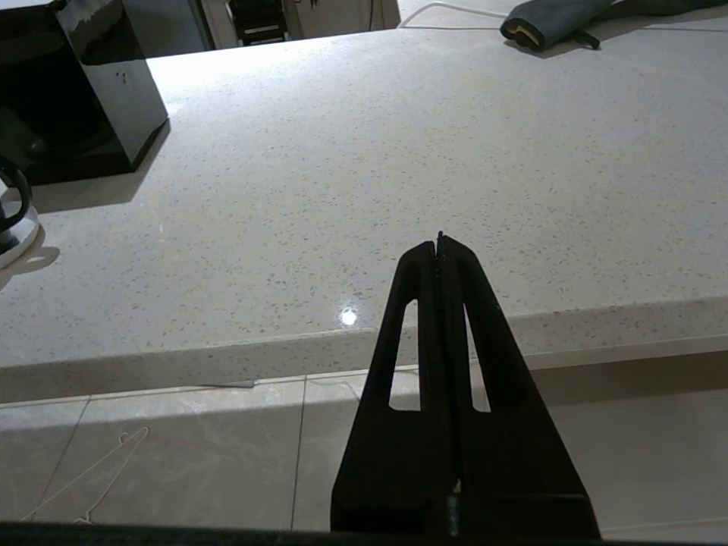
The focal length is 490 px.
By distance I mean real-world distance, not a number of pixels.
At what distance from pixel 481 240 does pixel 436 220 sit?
1.61 inches

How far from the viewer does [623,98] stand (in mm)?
464

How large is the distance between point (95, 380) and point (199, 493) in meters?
0.935

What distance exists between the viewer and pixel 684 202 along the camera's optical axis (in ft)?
1.112

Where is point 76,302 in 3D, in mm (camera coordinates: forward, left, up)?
(351, 198, -20)

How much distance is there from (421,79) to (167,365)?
1.388ft

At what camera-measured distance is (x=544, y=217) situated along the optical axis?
347 millimetres

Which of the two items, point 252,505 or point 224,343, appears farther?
point 252,505

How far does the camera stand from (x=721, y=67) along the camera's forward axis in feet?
1.595

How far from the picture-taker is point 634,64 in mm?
516

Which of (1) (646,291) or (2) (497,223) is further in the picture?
(2) (497,223)

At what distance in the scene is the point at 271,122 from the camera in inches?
20.79

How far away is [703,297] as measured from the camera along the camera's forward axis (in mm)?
275

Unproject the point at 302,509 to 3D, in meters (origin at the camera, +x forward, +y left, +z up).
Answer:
(1.059, 0.129, -0.512)

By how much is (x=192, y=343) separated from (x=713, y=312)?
317 millimetres

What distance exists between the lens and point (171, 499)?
1125 millimetres

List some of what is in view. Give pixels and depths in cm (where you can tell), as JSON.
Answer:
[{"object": "white speckled desk", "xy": [486, 174], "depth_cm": 39.8}, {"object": "tiled floor", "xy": [197, 447]}]

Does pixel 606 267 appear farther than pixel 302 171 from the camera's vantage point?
No
